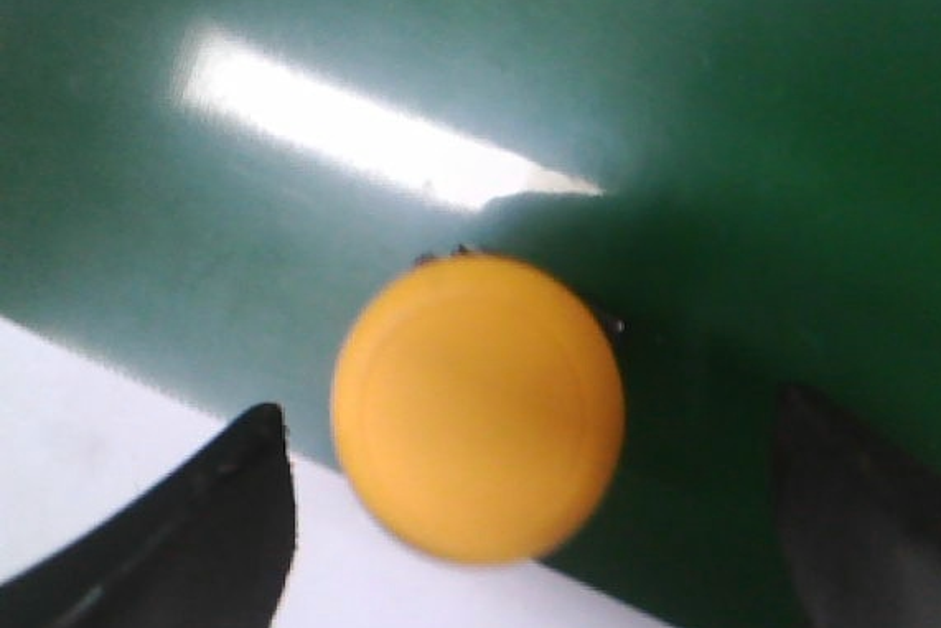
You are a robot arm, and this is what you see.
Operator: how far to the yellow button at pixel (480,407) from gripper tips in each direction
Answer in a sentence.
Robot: It needs 9 millimeters left, 7 millimeters up and 2 millimeters forward.
